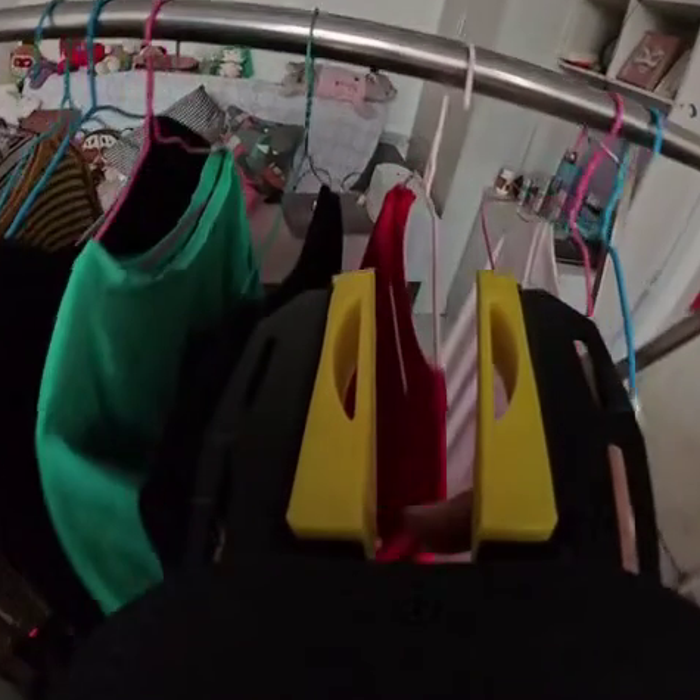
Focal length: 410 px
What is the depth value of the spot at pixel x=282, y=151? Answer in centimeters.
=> 204.9
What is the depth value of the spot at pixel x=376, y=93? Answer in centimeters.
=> 188.8
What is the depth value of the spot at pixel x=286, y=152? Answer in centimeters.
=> 205.1
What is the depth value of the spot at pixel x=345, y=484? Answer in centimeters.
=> 7.0
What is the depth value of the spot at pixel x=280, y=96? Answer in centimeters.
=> 195.6
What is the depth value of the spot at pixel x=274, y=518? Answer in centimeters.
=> 6.8
